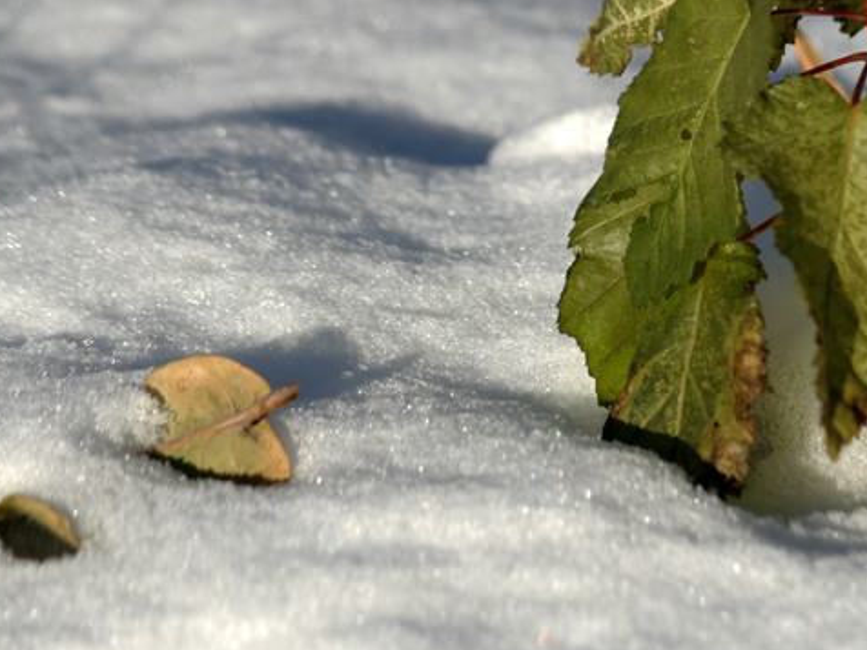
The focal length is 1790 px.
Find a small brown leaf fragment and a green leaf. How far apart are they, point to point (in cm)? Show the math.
Small brown leaf fragment: at (221, 419), depth ≈ 32.5 cm
Green leaf: at (669, 166), depth ≈ 31.8 cm
Difference in the image plane ≈ 9.4 cm
Depth difference = 32.5 - 31.8 = 0.7 cm
Distance = √(difference in the image plane² + depth difference²) = √(9.4² + 0.7²) = 9.4 cm
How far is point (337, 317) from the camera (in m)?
0.373
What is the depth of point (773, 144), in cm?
30.3
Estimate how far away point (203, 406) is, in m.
0.328
